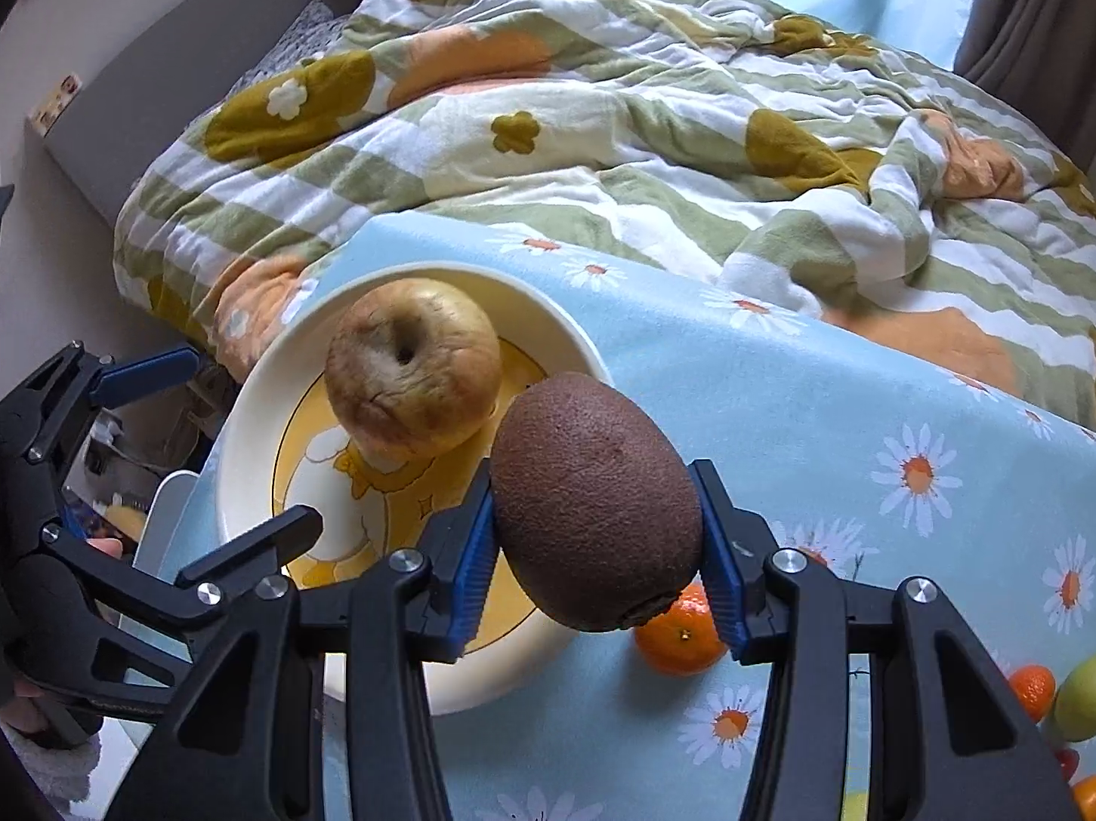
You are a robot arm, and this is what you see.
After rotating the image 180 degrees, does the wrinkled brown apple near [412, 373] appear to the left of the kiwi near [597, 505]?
no
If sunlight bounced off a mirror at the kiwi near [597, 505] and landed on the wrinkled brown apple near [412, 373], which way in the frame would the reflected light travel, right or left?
left
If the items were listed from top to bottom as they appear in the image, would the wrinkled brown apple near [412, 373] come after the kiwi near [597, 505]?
no
